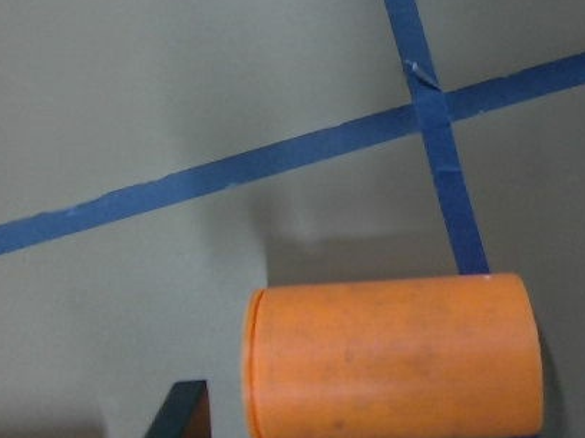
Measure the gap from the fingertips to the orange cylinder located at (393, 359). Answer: Something like 2.1cm.
